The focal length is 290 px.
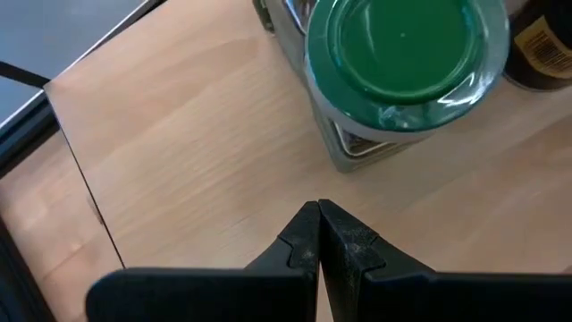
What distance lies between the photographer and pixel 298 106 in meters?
0.176

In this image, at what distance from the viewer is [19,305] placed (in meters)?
0.225

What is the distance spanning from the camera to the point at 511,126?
15.8 centimetres

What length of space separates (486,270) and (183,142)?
0.219 m

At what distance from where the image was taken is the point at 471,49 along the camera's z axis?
61mm

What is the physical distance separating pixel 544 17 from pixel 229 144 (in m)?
0.171

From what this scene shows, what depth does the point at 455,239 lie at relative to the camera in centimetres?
19.8

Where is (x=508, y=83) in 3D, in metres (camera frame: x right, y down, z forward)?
(0.123, -0.045, 0.160)

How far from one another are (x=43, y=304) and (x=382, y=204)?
0.278m

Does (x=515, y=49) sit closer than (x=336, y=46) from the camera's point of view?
No

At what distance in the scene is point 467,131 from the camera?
0.530 ft

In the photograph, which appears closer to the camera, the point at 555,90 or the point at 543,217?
the point at 555,90

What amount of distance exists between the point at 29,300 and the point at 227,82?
9.40 inches

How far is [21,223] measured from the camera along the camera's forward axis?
0.804ft

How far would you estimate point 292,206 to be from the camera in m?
0.172

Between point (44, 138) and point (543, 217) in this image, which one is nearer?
point (543, 217)

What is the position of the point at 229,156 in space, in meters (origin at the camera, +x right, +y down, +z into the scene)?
(-0.037, -0.004, 0.180)

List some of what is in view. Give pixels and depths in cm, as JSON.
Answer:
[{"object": "pale board", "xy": [179, 134], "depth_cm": 18.5}, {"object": "green-lidded jar", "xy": [403, 54], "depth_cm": 6.3}]
